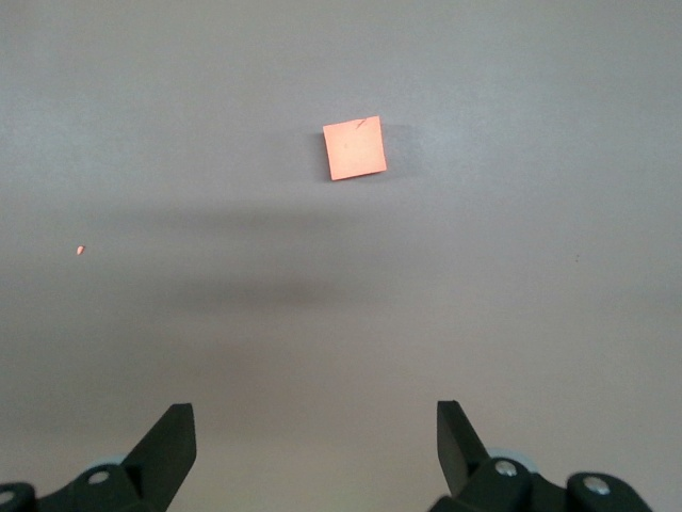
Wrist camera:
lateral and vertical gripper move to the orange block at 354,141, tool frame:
right by 2.5 centimetres; up by 15.3 centimetres
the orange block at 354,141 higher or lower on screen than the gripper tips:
higher
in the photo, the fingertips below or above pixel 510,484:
above
